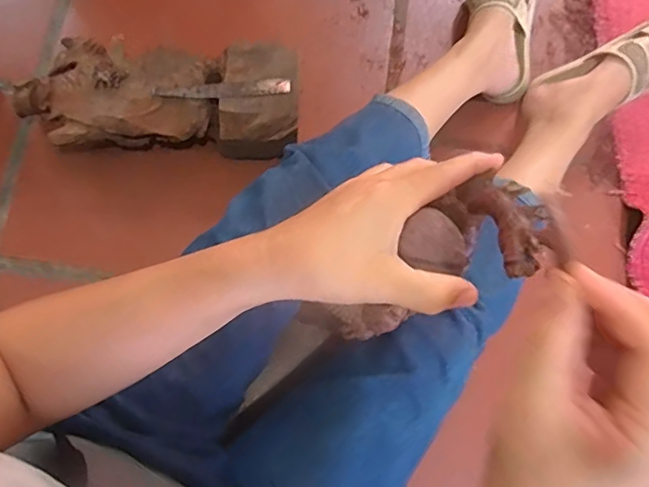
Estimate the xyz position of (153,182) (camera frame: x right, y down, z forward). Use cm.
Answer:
(-24.8, -8.8, 71.7)

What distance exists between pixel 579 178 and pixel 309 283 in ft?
2.017

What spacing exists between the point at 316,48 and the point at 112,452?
62.3 centimetres

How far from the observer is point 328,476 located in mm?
464

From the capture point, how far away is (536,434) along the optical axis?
0.224 meters

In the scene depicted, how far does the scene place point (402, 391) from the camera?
19.12 inches

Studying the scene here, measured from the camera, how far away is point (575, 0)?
0.818 meters

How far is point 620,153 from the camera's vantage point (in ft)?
2.508

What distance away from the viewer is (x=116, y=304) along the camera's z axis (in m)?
0.303

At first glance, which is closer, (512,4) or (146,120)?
(146,120)

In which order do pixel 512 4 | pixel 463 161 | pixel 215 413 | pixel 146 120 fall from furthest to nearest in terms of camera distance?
pixel 512 4
pixel 146 120
pixel 215 413
pixel 463 161

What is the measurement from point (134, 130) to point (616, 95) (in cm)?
60.9

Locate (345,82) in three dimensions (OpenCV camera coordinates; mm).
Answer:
(29, -242, 767)

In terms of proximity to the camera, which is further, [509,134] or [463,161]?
[509,134]

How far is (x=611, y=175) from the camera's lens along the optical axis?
75.9cm

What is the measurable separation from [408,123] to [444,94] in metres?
0.091

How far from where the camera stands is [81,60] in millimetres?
642

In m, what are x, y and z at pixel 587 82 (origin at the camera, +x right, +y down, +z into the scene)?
(0.338, -0.209, 0.686)

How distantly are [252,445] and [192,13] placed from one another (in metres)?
0.637

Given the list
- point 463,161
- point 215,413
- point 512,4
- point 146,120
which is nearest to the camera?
point 463,161

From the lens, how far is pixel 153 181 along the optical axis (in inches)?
28.26

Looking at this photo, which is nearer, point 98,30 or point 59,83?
point 59,83

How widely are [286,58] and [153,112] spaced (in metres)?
0.185
